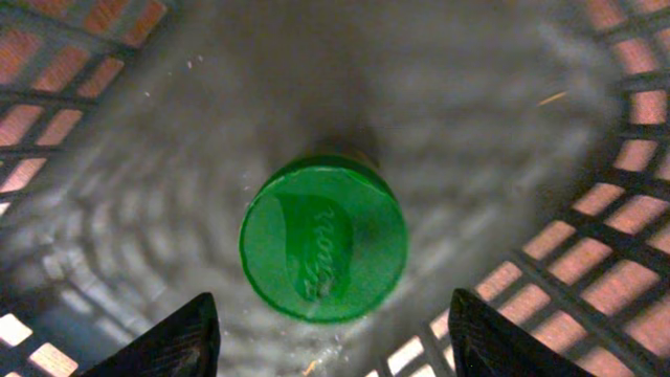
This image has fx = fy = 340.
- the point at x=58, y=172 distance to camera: 19.9 centimetres
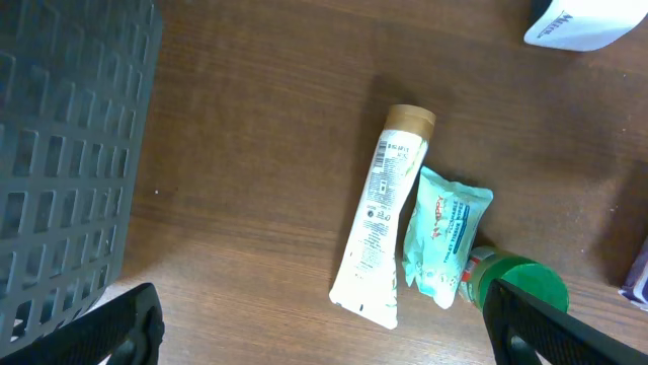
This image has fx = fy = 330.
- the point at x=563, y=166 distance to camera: 36.3 centimetres
